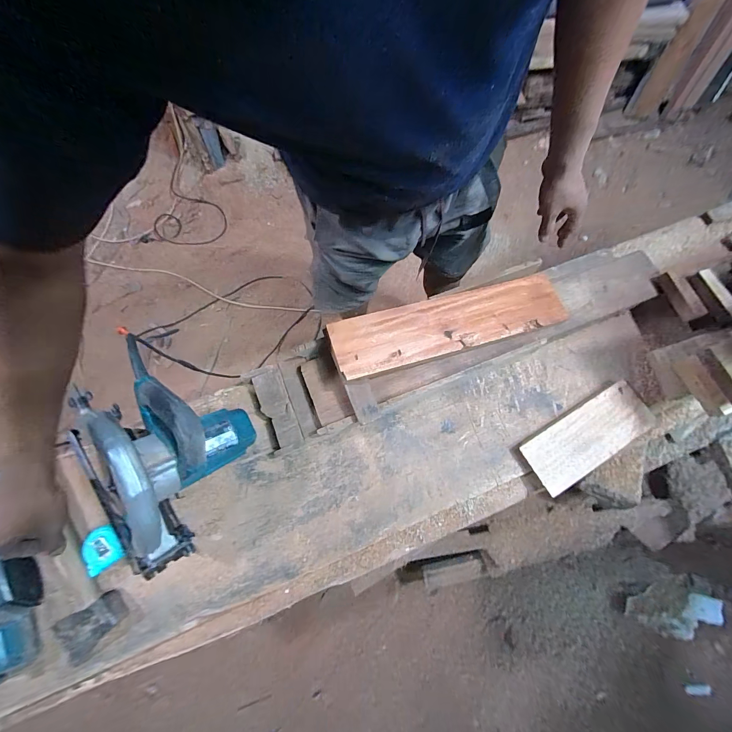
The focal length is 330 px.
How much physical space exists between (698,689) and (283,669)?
1632 millimetres

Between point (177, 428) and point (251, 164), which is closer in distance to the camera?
point (177, 428)

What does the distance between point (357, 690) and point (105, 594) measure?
122.5cm

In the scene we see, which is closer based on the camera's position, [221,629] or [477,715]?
[221,629]

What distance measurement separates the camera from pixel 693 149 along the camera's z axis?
5.445ft

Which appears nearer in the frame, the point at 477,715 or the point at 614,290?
the point at 614,290

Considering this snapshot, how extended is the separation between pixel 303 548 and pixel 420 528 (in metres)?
0.218

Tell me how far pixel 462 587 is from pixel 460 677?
30.5 centimetres

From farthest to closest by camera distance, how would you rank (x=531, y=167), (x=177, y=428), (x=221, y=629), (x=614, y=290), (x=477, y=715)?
(x=531, y=167)
(x=477, y=715)
(x=614, y=290)
(x=221, y=629)
(x=177, y=428)

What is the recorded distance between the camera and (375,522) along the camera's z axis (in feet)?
2.026

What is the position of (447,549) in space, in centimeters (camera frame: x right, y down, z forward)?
(26.4, 59.2, 107.2)

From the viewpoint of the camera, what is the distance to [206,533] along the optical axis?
0.591 m

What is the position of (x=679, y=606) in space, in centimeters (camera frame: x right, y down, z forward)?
(127.9, 98.2, 135.3)

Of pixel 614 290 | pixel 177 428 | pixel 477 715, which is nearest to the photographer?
pixel 177 428

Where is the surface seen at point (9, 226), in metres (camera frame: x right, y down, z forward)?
(-0.268, -0.105, 0.250)

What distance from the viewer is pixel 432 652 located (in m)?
1.316

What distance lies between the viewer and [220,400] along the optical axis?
65.7 centimetres

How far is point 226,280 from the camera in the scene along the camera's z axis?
4.760ft

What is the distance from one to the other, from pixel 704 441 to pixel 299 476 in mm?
1030

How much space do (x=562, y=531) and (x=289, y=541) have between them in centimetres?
91.7

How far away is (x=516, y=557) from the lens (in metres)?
1.051

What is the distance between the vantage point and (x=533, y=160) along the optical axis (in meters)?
1.550

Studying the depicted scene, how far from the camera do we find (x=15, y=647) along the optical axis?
513mm
